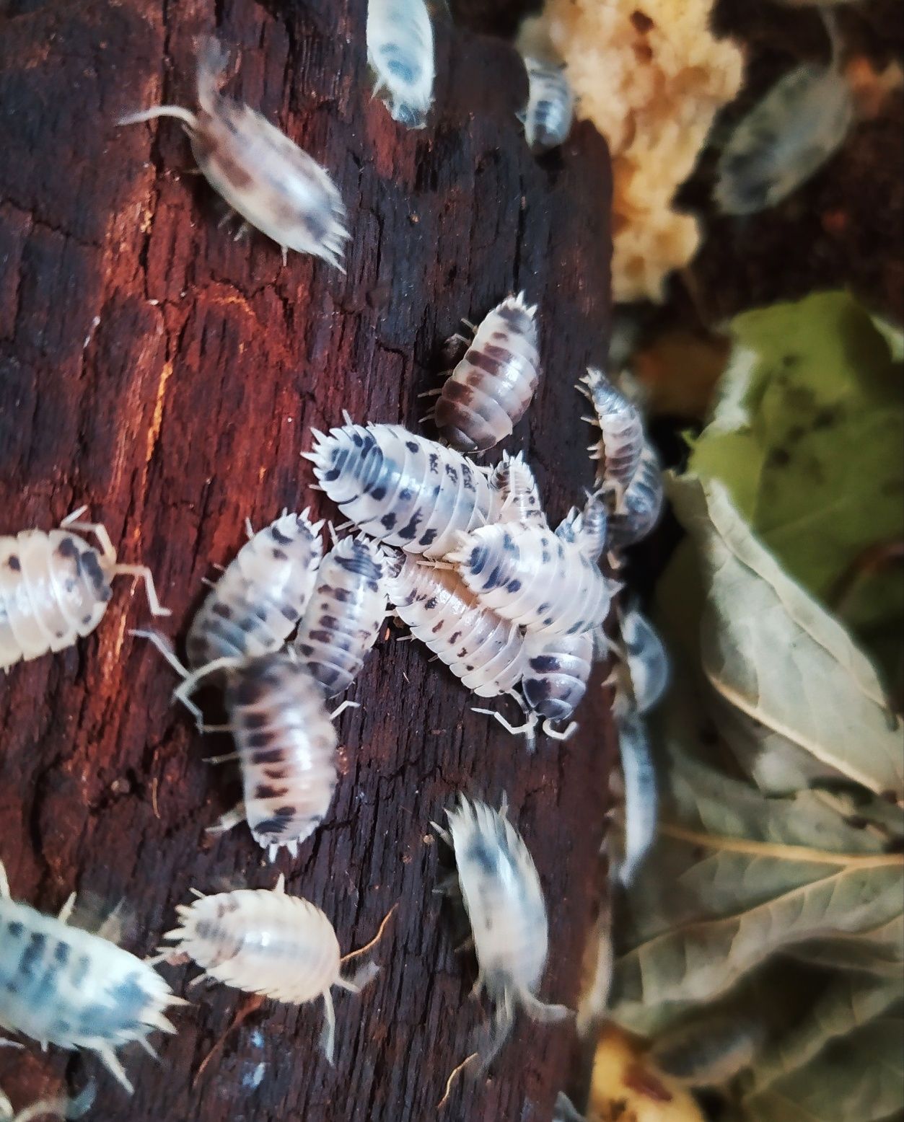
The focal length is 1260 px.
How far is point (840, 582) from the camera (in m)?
0.10
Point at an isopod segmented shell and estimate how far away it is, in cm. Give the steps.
Position in the image: (501, 914)
Edges: (476, 800), (501, 1045)
Size in pixels = sqrt((501 - 476)^2 + (1045 - 800)^2) = 246 px
Actual size: about 1.5 cm
Distance = focal length * actual size / size in pixels = 1260 * 1.5 / 246 = 7.7 cm
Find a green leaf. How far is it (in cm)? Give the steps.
Position in the image: (817, 448)
Edges: (787, 306), (892, 670)
Size in pixels = sqrt((892 - 787)^2 + (670 - 306)^2) = 379 px
Actual size: about 3.1 cm
Distance = focal length * actual size / size in pixels = 1260 * 3.1 / 379 = 10.3 cm
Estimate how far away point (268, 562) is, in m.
0.07
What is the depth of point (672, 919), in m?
0.10
